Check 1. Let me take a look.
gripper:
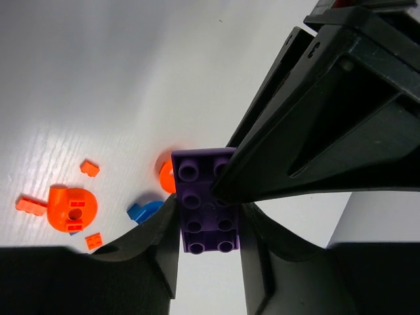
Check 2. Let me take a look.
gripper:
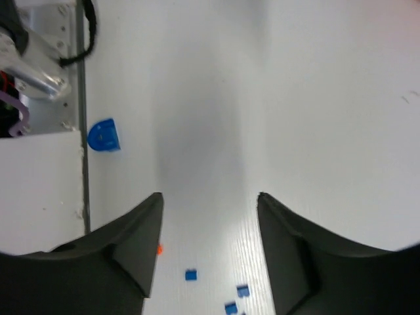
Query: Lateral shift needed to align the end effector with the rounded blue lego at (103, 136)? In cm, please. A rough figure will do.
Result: The left/right displacement of the rounded blue lego at (103, 136) relative to the tool tip is 15 centimetres left.
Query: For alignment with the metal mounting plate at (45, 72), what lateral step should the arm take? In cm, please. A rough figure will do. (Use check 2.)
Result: In the left-right direction, the metal mounting plate at (45, 72) is displaced from the claw by 22 centimetres left.
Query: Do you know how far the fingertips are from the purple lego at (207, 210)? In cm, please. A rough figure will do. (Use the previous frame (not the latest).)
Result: The purple lego at (207, 210) lies roughly 2 centimetres from the fingertips.
